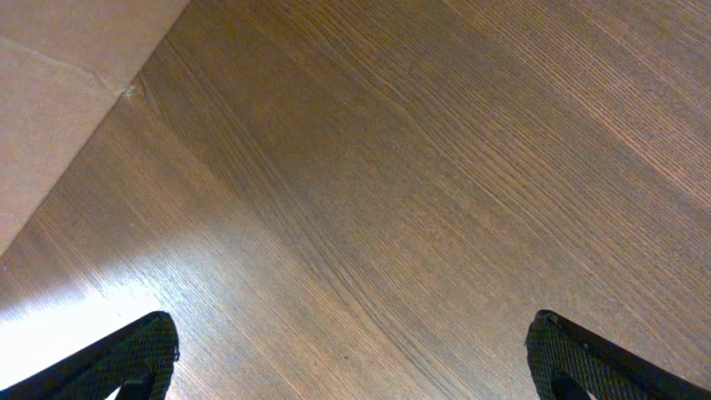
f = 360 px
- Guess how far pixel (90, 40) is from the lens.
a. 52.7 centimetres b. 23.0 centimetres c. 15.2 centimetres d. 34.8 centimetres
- d
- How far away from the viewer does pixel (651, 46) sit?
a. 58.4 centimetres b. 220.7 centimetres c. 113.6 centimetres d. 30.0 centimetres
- d
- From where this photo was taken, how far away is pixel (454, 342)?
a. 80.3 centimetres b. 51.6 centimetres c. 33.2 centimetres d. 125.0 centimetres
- c
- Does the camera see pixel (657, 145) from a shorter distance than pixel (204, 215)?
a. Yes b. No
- a
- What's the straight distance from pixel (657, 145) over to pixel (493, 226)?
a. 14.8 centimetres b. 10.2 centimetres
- a
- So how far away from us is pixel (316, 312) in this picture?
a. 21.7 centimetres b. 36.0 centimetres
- b
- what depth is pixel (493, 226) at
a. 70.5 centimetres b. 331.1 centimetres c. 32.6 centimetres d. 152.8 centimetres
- c
